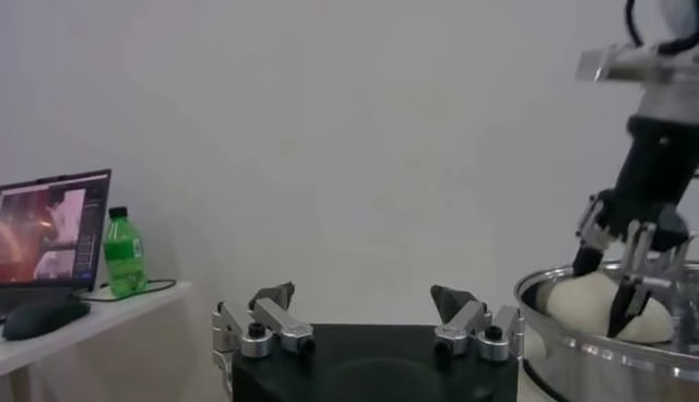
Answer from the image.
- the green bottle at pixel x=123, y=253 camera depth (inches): 26
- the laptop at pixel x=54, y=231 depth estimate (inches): 31
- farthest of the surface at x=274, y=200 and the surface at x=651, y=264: surface at x=274, y=200
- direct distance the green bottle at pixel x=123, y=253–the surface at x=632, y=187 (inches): 30
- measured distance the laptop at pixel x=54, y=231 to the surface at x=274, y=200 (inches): 19
